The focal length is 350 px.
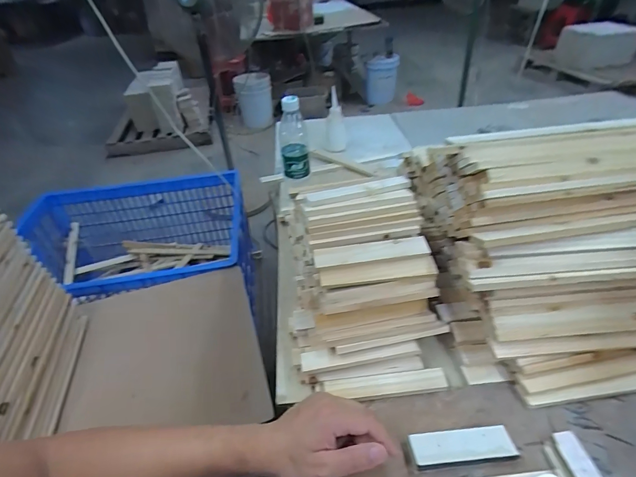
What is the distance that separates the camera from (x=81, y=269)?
1538 millimetres

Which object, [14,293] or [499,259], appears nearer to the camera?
[499,259]

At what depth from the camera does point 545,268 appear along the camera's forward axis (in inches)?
16.92

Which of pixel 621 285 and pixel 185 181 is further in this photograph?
pixel 185 181

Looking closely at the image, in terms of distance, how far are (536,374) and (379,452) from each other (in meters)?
0.238

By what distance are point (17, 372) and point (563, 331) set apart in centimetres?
90.4

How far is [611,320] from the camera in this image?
0.445 metres

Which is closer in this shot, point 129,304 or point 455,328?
point 455,328

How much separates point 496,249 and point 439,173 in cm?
15.6

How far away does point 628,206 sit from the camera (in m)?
0.458

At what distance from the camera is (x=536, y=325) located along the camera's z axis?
44.3cm

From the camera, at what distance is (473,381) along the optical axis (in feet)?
1.506

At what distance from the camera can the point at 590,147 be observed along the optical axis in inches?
18.72

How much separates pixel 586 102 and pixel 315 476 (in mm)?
1559

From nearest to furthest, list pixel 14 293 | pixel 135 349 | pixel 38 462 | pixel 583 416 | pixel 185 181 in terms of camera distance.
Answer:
pixel 38 462 → pixel 583 416 → pixel 14 293 → pixel 135 349 → pixel 185 181

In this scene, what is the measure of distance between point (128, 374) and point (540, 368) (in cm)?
95.6

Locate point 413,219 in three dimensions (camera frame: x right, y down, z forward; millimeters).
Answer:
(132, -26, 487)

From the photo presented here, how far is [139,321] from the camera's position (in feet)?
3.317

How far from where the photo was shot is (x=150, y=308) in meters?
1.030

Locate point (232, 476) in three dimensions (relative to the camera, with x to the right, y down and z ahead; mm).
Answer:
(-89, 249, 368)

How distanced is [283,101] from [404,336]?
0.491m

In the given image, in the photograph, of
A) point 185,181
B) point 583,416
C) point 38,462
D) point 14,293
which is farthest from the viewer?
point 185,181

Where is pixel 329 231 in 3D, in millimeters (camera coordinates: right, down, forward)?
(16, -9, 469)
